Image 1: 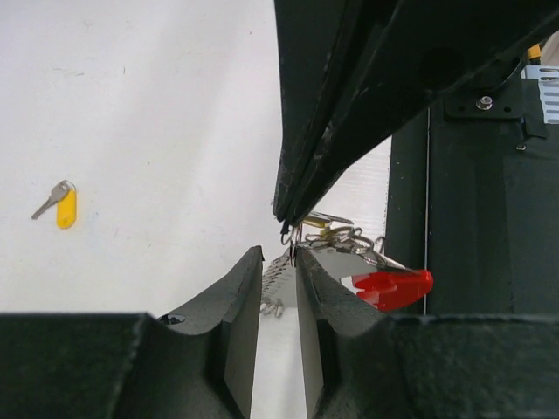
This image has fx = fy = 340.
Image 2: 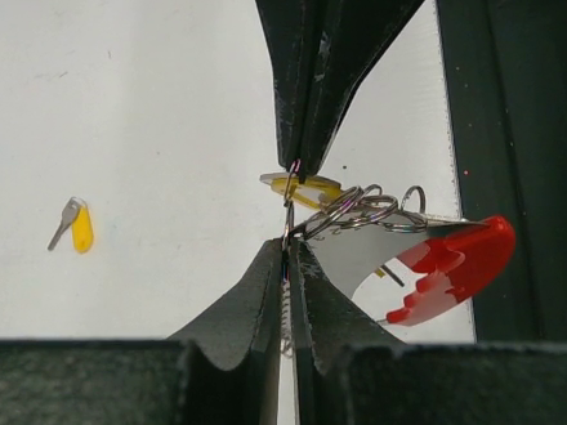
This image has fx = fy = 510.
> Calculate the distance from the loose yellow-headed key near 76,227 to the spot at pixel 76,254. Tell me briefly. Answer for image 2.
Looks like 26 mm.
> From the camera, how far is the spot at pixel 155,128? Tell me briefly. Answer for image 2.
It's about 478 mm away.
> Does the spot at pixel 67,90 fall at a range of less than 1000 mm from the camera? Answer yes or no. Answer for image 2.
Yes.
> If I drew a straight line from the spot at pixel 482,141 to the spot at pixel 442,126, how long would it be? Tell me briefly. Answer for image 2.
Estimated: 30 mm.
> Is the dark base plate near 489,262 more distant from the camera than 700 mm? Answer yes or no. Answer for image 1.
No.
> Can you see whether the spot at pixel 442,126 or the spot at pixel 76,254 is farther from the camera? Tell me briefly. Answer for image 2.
the spot at pixel 76,254
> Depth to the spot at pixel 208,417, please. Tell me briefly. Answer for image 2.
Its depth is about 39 mm.
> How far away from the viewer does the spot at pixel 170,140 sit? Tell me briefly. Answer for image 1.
390 mm, roughly.
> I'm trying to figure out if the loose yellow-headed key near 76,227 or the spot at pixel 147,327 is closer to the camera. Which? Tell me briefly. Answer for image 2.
Closer: the spot at pixel 147,327
